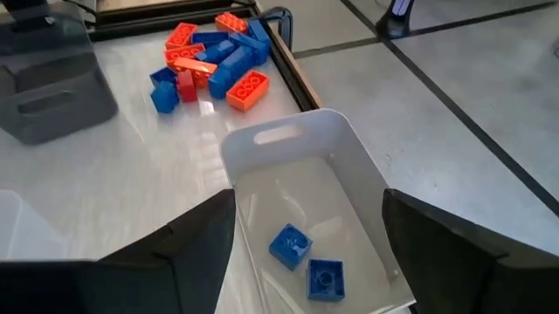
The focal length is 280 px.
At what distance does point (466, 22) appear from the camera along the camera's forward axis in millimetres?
2151

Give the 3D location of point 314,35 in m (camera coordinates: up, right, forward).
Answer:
(0.847, 0.245, 1.972)

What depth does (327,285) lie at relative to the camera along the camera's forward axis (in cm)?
25.2

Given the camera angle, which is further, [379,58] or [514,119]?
[379,58]

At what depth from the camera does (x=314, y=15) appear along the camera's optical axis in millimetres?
2125

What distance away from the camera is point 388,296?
268 mm

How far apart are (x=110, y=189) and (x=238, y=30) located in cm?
33.3

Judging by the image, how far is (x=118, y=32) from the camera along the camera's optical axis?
507 mm

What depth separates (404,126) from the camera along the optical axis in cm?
149.7

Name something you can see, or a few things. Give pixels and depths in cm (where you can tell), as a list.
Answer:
- glossy table (113, 174): 34.7 cm
- grey bin (48, 83)
- black frame rail (294, 78): 44.6 cm
- white tray (354, 174): 30.5 cm

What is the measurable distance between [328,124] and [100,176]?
0.924 feet

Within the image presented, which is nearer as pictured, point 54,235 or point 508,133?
point 54,235

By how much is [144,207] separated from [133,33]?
363 millimetres

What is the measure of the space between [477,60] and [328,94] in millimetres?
1088

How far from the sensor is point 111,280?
4.1cm

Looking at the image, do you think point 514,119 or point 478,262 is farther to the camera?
point 514,119

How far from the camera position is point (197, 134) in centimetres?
38.6

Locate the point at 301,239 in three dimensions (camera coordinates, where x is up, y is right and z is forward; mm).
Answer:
(-82, 22, 281)
